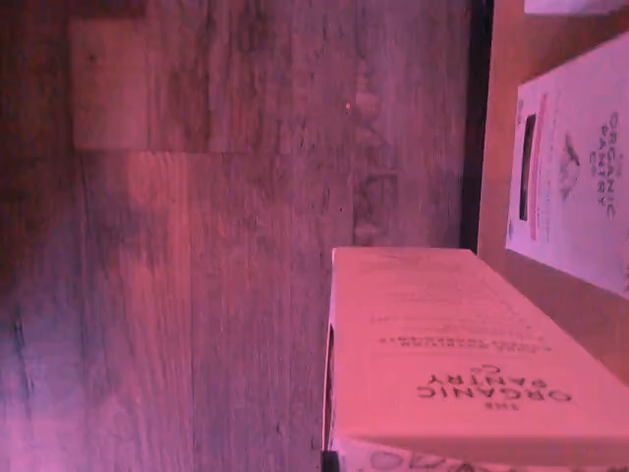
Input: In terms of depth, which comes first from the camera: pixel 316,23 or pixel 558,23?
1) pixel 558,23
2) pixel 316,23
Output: 1
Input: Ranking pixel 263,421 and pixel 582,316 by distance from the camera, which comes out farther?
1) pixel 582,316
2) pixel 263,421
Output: 2
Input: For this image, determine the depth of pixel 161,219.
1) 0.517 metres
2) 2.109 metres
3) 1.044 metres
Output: 1
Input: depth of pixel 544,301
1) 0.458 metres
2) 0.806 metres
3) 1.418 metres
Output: 1
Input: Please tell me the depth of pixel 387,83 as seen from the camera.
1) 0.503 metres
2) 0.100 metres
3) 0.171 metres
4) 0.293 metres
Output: 1
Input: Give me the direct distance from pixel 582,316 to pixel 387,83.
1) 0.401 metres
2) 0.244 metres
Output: 2
